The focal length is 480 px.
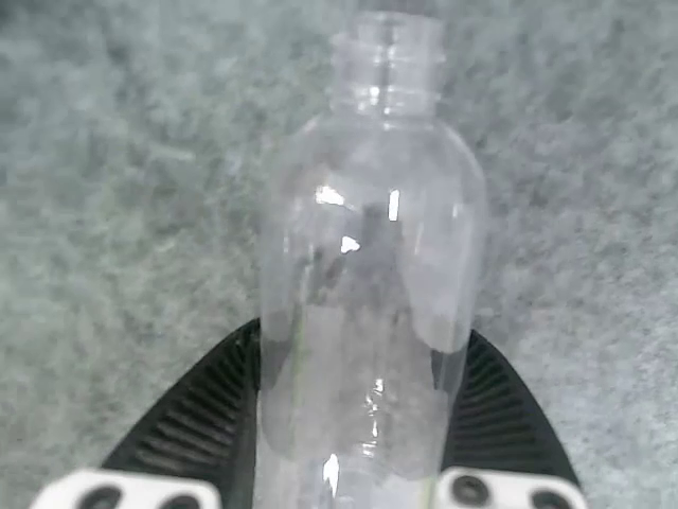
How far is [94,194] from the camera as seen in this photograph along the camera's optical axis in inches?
4.17

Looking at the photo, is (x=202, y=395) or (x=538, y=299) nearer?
(x=202, y=395)

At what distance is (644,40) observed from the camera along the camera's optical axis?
10.4 centimetres

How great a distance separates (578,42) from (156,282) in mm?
110

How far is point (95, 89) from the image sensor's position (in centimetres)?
9.9

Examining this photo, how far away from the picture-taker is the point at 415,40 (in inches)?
3.86

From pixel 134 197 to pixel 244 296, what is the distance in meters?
0.033

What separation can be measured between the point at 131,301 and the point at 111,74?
0.051 m

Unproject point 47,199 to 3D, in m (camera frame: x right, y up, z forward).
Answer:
(-0.066, 0.012, 0.105)

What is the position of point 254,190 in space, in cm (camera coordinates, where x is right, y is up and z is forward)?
(-2.1, 1.5, 10.9)

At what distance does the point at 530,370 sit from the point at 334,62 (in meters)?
0.096

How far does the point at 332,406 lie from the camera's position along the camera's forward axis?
0.411ft

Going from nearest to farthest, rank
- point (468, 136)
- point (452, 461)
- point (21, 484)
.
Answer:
point (452, 461) → point (468, 136) → point (21, 484)

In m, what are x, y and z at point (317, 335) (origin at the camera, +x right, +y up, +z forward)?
(-0.008, -0.020, 0.118)

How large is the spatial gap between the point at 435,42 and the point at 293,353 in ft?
0.256

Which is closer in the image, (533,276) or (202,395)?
(202,395)

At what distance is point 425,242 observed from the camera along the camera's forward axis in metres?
0.111

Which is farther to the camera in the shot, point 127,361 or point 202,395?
point 127,361

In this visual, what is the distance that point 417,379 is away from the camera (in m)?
0.124

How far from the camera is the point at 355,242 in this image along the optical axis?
0.110 metres

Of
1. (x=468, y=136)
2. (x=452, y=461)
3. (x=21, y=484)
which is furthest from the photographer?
(x=21, y=484)

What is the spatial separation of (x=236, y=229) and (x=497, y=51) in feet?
0.229

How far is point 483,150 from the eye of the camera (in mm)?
110
